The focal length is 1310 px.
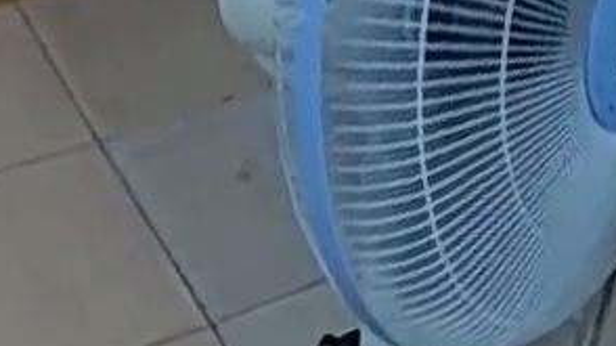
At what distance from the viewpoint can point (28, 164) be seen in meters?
1.949

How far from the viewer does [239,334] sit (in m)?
1.667

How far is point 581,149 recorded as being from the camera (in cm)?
73.4

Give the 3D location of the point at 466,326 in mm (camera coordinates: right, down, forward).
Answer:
(99, 96, 813)

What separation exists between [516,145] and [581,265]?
0.475 feet

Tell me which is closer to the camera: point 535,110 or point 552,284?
point 535,110

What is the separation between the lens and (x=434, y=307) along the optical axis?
801 millimetres

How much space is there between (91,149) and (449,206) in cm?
124.3

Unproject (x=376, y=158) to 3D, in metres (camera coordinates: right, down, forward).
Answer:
(0.036, -0.008, 0.682)

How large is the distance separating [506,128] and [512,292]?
14.0cm

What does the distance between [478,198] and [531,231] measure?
0.173 ft

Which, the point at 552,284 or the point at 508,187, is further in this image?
the point at 552,284

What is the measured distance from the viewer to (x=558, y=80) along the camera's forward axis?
0.721 meters

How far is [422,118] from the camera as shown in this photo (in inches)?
25.93

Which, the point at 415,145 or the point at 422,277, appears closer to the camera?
the point at 415,145

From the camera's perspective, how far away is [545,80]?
71.2cm

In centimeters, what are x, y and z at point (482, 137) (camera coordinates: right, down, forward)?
(9.3, -1.9, 69.3)

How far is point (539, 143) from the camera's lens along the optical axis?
71.5 centimetres

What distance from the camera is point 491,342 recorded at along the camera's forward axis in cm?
82.9

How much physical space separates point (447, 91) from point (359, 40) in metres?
0.052

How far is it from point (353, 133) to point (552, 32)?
0.137m
